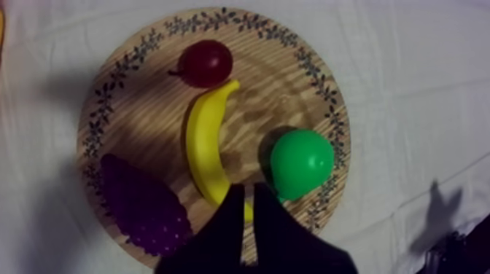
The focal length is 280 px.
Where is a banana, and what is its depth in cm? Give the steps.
Pixel: (206, 115)
Edges: (204, 197), (214, 90)
Span in the image = √((214 - 204)² + (197 - 90)²) = 107 px
Physical span ≈ 11.3 cm
Depth = focal length × physical span / span in the image = 280 × 11.3 / 107 = 29.6 cm
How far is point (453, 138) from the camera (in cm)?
41.8
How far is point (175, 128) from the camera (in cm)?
30.1
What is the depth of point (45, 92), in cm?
25.9
